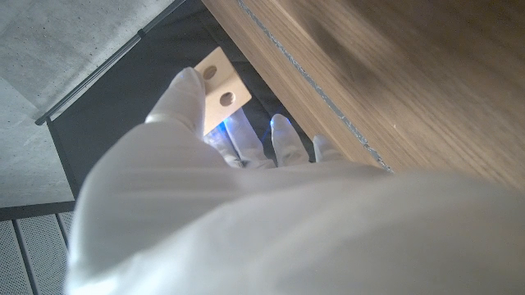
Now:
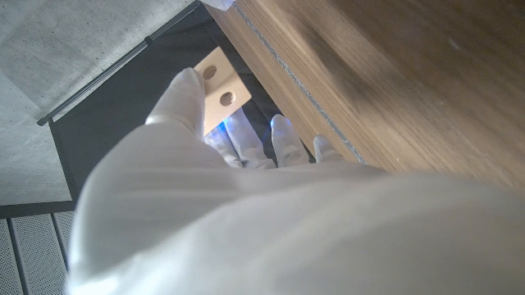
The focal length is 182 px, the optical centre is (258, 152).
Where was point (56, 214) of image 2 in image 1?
[61, 214]
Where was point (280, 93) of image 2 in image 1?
[275, 77]
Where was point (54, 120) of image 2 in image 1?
[52, 119]
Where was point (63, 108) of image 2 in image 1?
[60, 107]
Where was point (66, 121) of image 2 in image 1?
[64, 120]
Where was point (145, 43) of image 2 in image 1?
[138, 36]
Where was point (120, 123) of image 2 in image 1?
[117, 118]
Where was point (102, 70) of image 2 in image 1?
[97, 66]
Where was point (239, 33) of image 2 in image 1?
[232, 17]
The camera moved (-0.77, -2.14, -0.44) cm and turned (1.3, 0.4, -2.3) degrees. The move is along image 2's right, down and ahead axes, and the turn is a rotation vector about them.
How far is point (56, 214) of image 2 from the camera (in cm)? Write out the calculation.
Same point in image 1: (61, 214)
Lens distortion: small
Corrected for the turn = (61, 214) rotated by (-1.3, -0.4, 2.3) degrees = (54, 211)
Parallax in y = 211 - 214 = -3 px, too small to triangulate
Depth by eye ≈ 119.3 cm
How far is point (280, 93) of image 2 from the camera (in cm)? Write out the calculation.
Same point in image 1: (275, 77)
Lens distortion: small, but non-square pixels can throw off triangulation
Depth by eye ≈ 45.3 cm
